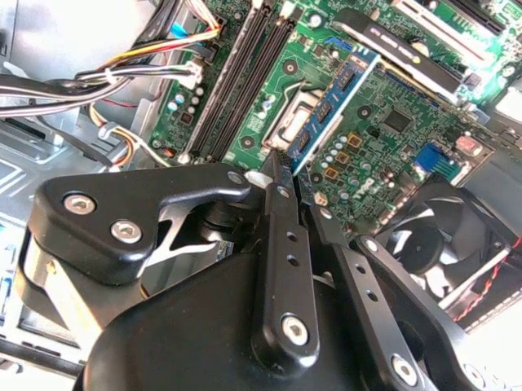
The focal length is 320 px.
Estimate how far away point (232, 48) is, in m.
0.237
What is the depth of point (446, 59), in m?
0.255
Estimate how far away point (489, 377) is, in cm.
8.1
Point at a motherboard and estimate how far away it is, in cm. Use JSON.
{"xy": [392, 122], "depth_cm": 28.3}
